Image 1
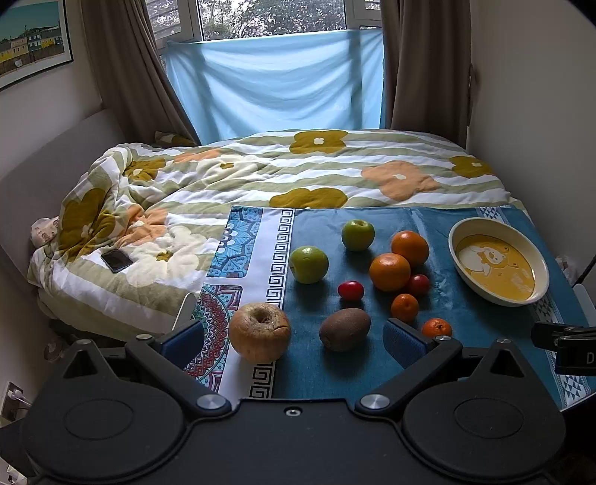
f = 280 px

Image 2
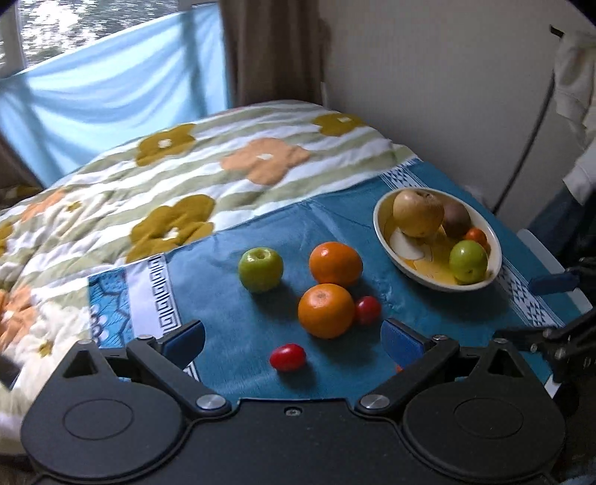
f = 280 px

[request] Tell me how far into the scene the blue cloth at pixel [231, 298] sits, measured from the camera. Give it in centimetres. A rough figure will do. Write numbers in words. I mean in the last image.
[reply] thirty-two centimetres
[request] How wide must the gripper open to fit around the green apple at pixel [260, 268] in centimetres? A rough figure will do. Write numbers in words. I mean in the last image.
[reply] five centimetres
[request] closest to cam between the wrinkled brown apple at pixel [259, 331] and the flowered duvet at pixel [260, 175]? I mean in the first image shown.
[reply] the wrinkled brown apple
